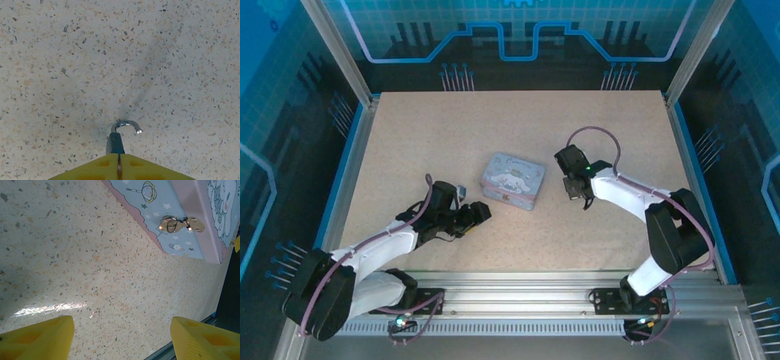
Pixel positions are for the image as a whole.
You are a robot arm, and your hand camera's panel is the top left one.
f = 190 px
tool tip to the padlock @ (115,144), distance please 3.1 cm.
